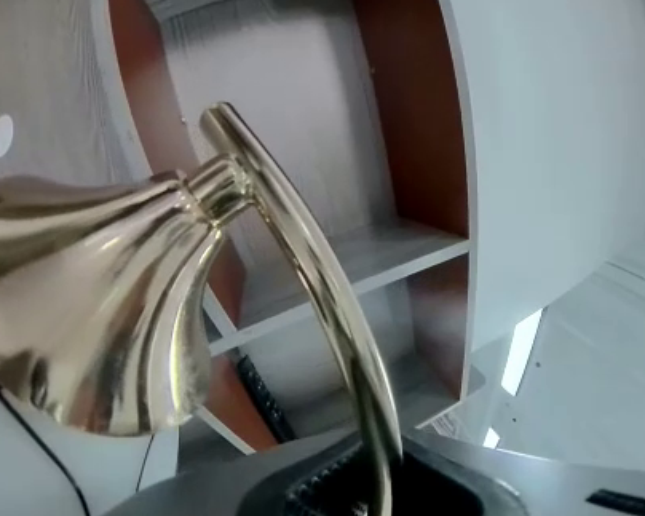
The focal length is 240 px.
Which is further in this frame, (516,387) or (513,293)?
(516,387)

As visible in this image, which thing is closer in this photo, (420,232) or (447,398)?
(420,232)

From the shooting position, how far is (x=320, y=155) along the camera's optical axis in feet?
0.909

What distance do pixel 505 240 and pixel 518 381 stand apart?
215.3 centimetres

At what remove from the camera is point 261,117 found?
253 mm

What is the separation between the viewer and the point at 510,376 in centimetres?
164.6

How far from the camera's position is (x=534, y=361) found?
1.671 meters

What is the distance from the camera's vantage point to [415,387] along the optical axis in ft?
1.092

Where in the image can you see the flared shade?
[74, 307]

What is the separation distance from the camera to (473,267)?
8.06 inches

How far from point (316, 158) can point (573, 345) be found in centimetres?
236.8

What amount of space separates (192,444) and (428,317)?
1.587 feet

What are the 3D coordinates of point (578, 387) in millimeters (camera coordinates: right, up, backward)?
(2191, -999, -1151)

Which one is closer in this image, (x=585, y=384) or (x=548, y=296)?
(x=548, y=296)

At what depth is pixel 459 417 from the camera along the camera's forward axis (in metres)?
3.366

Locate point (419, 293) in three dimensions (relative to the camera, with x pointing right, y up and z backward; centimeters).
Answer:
(13.9, -4.8, -32.5)

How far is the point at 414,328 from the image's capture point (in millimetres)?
379

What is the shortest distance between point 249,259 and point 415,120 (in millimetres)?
229
